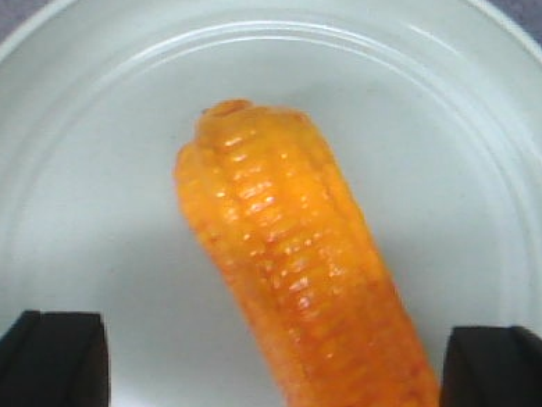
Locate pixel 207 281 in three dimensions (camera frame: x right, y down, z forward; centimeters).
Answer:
(-1.9, 2.3, 20.4)

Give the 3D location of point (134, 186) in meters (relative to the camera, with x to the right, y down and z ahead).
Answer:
(-0.042, -0.005, 0.208)

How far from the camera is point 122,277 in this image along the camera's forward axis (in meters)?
0.203

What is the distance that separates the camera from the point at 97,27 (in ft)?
0.664

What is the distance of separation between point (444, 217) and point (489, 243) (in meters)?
0.016

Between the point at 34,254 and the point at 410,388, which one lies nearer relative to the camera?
the point at 410,388

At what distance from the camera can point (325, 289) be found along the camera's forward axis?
0.532 feet

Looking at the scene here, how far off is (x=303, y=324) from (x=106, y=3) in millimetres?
110

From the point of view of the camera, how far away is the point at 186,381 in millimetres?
200

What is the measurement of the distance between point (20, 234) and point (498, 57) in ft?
0.504

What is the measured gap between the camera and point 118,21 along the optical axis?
0.670ft

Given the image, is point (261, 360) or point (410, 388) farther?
point (261, 360)

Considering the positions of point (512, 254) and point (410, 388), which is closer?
point (410, 388)

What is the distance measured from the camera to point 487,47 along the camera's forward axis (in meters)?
0.211

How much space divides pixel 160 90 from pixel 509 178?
113 mm

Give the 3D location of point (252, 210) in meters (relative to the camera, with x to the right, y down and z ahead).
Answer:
(-0.005, 0.002, 0.165)

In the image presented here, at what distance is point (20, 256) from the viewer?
0.200 m

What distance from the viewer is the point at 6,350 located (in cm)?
9.8

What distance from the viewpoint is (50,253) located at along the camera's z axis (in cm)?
20.2

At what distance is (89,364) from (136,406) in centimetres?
10.3

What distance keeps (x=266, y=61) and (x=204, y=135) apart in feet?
0.163
